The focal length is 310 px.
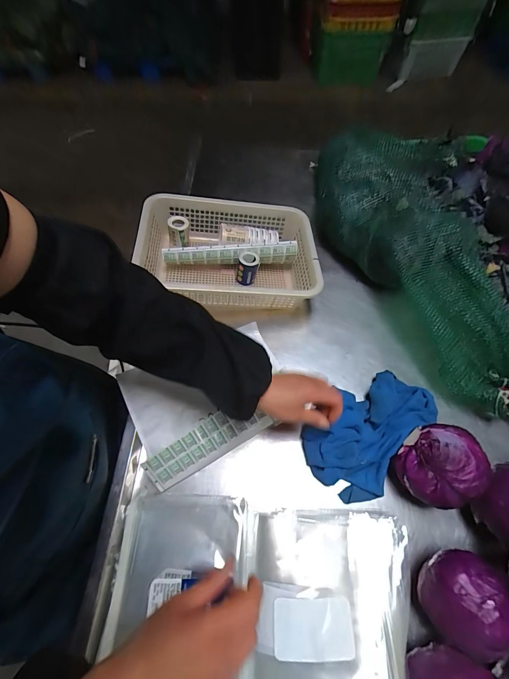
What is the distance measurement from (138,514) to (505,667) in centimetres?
51.1

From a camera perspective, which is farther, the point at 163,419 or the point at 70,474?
the point at 163,419

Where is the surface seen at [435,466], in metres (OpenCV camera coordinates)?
(0.253, 0.177, 0.429)

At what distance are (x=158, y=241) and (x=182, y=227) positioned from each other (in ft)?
0.241

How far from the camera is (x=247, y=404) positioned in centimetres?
40.5

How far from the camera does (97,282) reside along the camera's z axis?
328 mm

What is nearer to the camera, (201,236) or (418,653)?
(418,653)

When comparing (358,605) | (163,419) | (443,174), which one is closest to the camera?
(358,605)

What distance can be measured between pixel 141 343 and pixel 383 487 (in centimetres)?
43.7

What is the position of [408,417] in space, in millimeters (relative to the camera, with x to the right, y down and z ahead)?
(261, 132, 521)

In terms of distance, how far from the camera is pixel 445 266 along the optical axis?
1.999 ft

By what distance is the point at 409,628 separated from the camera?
0.425 metres

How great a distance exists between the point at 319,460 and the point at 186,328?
0.299m

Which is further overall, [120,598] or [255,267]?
[255,267]

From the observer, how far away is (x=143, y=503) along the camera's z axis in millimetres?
480

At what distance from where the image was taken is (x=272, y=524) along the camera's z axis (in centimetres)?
46.1

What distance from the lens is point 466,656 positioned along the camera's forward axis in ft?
1.198

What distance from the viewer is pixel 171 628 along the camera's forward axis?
0.861 feet

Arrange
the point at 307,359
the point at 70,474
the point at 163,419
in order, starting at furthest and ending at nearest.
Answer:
the point at 307,359
the point at 163,419
the point at 70,474

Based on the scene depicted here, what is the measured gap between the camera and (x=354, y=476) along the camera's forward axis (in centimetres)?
49.9

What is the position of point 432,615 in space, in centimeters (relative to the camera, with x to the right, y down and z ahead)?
(22.7, 35.2, 39.2)

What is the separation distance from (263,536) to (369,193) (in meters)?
0.784

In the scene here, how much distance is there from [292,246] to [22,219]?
561 millimetres
